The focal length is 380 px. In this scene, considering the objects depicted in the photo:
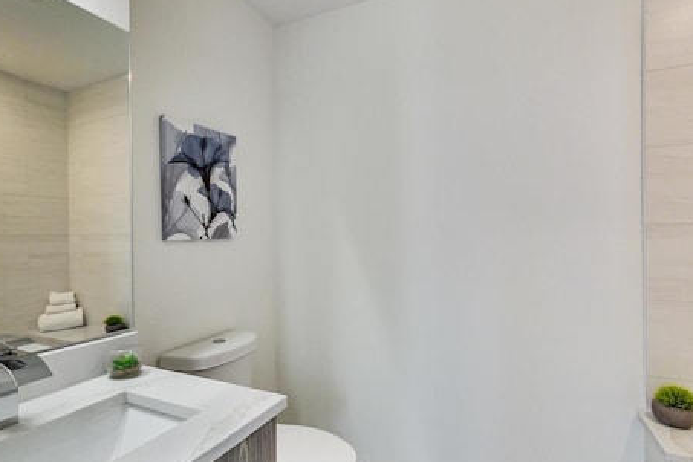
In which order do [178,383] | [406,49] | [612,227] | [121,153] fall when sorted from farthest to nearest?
[406,49] → [612,227] → [121,153] → [178,383]

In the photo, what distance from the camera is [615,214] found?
4.98 ft

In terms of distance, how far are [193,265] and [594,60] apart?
1843 mm

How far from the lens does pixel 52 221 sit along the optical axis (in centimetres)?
109

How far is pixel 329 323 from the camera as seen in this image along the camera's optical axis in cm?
205

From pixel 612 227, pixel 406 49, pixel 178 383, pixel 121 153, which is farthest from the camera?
pixel 406 49

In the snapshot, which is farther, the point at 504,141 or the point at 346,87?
the point at 346,87

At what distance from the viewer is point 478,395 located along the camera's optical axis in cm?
172

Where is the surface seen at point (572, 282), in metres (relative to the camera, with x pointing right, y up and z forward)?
(0.94, -0.21, 1.58)

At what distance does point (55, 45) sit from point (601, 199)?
1.93 meters

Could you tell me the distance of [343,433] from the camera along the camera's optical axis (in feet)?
6.62

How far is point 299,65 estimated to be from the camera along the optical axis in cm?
213

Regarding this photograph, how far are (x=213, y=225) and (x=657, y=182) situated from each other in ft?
5.89

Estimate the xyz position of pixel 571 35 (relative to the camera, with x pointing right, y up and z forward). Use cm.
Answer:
(92, 79, 158)

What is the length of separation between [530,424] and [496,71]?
5.06ft

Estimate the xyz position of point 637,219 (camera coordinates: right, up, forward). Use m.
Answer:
(1.13, 0.04, 1.49)

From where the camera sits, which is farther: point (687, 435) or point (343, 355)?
point (343, 355)

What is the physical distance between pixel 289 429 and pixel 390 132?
1.42 m

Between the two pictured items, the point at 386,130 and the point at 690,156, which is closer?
the point at 690,156

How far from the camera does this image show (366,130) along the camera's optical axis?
6.42 feet

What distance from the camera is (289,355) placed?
84.8 inches

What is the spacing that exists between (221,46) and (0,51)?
3.21ft

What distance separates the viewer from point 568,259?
1.58 metres
